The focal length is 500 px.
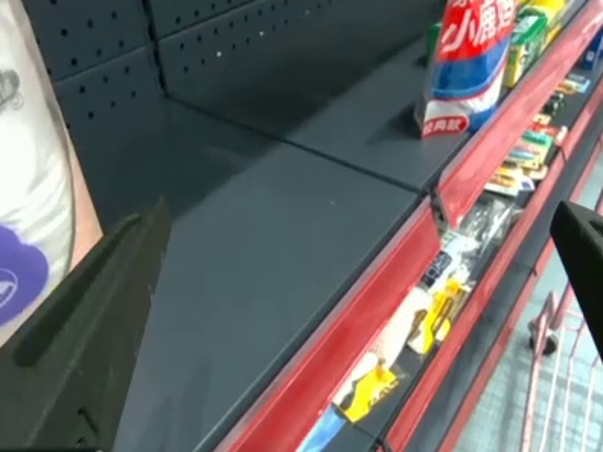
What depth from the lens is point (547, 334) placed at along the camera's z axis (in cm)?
122.9

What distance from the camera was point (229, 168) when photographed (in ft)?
1.37

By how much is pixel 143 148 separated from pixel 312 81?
0.19 m

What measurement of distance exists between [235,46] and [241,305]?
1.254ft

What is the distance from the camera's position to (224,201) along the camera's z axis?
383mm

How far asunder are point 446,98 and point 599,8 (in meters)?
0.51

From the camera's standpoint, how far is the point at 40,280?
0.24 metres

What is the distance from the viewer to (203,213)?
37.4 cm

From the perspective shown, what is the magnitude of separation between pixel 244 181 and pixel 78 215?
0.555ft

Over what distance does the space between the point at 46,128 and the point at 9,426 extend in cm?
17.8

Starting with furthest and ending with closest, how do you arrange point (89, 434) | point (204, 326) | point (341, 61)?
point (341, 61) > point (204, 326) > point (89, 434)

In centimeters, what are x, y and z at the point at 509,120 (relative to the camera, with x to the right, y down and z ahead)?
(20.3, -10.2, 47.6)

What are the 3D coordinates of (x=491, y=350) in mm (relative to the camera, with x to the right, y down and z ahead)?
(450, 295, 1145)

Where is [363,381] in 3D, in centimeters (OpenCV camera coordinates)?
(8.8, 21.7, 68.5)

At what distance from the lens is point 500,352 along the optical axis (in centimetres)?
119.0

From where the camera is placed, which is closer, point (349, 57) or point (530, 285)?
point (349, 57)

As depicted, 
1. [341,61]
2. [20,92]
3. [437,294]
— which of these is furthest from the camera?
[437,294]

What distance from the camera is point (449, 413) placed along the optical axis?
1.03 meters

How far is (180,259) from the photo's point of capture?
0.34 meters

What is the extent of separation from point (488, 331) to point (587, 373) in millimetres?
304

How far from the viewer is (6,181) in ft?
0.68

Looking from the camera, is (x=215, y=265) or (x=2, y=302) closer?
(x=2, y=302)

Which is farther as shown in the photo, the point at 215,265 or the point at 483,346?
the point at 483,346
